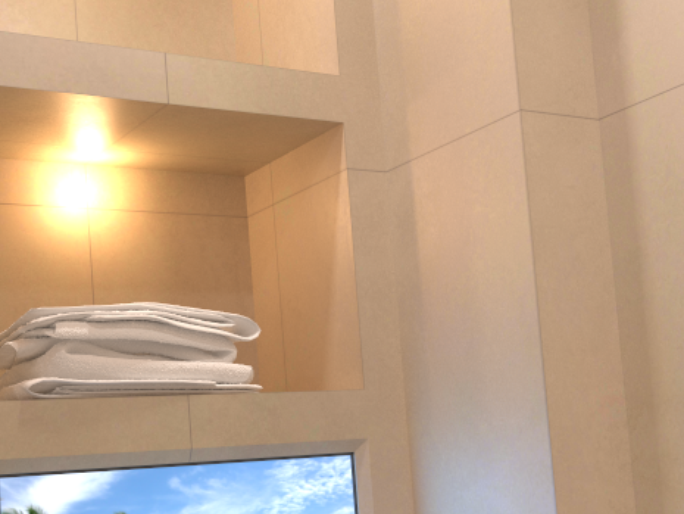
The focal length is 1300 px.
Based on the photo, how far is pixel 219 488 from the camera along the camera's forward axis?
198cm

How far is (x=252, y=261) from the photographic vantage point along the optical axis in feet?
8.15

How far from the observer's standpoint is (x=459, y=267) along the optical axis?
6.66 feet

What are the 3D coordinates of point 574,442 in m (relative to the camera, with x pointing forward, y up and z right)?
(1.84, -0.27, 0.33)

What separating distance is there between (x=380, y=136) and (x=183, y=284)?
47 cm

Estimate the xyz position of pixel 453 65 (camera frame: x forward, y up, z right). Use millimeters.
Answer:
(2061, 297, 175)

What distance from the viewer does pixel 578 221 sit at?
6.31 feet

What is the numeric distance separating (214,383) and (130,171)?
0.56 m

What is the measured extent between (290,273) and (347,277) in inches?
8.0

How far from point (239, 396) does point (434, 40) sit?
64 cm

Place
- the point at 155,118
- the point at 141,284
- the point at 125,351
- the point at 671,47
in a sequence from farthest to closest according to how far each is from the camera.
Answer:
the point at 141,284
the point at 155,118
the point at 125,351
the point at 671,47

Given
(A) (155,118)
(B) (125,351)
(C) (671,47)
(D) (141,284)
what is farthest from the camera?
(D) (141,284)

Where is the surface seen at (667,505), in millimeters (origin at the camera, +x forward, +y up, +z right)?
(1819, -356, 466)

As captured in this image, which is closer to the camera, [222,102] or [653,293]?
[653,293]

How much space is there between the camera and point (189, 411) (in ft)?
6.45

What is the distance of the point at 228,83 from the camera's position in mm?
2109

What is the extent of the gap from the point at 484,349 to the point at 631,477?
294 mm

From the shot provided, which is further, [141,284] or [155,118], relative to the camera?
[141,284]

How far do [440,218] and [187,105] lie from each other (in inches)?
16.7

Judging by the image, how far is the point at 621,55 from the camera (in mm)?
1943

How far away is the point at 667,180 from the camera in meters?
1.85

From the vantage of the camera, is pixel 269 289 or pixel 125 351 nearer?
pixel 125 351

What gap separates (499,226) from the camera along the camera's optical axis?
1.94 metres
